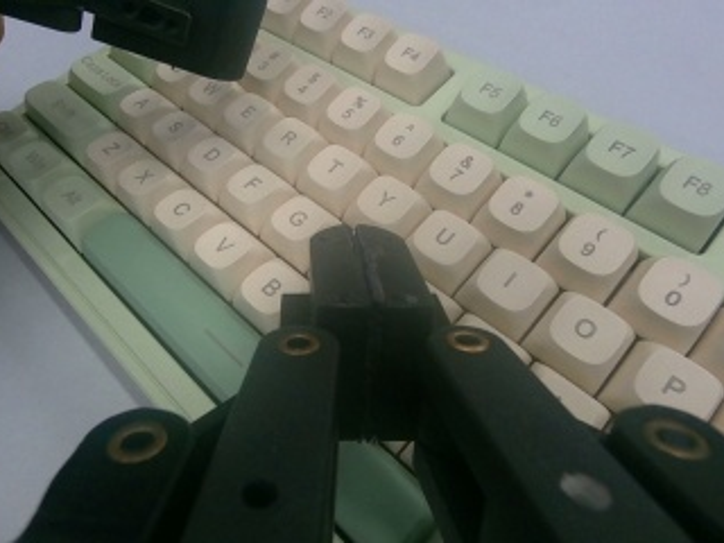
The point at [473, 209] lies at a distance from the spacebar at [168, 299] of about 82mm.
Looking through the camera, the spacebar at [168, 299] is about 121mm away.
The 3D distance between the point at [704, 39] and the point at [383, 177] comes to 170mm.
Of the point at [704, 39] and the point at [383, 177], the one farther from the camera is the point at [704, 39].
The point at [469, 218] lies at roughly 131mm from the camera.
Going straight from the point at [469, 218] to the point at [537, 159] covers 27mm.
